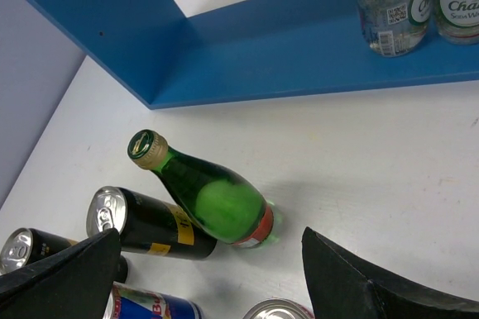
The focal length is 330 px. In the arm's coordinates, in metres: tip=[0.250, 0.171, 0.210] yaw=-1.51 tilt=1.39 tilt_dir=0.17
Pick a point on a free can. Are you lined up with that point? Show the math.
Free can: at (141, 318)
Spot straight below the gripper: (330, 303)
Error right in the image ≈ -0.139 m
Error up in the image ≈ -0.017 m
Image right, in the arm's axes = (cos(yaw), sin(yaw)) = (cos(-1.51), sin(-1.51)) = (0.061, -0.998)
Image up, in the arm's axes = (-sin(yaw), cos(yaw)) = (0.998, 0.061)
Move = error right × image right + error up × image up = -0.139 × (0.061, -0.998) + (-0.017) × (0.998, 0.061) = (-0.025, 0.138) m
Target = tip + move = (0.250, 0.171) + (-0.025, 0.138) = (0.225, 0.309) m
Length of the move = √((-0.025)² + 0.138²) = 0.140 m
Lined up (within 0.02 m)? 0.140 ≥ 0.02, so no
